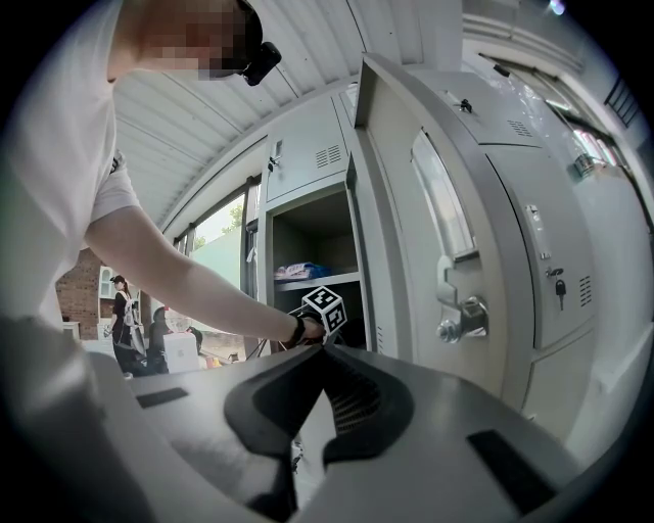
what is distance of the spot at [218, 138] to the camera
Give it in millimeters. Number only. 1216
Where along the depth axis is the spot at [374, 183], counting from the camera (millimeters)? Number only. 169
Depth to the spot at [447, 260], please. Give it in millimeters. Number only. 61
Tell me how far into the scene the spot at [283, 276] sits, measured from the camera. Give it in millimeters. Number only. 409
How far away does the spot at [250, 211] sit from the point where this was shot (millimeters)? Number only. 1510
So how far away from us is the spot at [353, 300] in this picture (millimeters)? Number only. 679
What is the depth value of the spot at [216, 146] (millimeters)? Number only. 1304
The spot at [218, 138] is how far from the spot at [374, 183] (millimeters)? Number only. 2105
